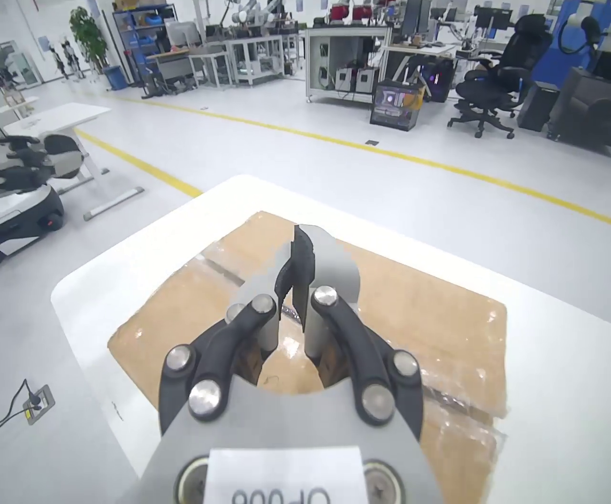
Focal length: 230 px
Camera-to-pixel (108, 447) range? 72.4cm
Camera-to-pixel (277, 29) range? 405.8cm
Camera-to-pixel (107, 57) range? 417.0cm
Camera-to-pixel (420, 349) range? 18.9cm
Camera-to-pixel (434, 371) range? 17.7cm
Camera-to-pixel (479, 223) range? 139.9cm
What is the distance between the camera and pixel (86, 446)? 71.8cm
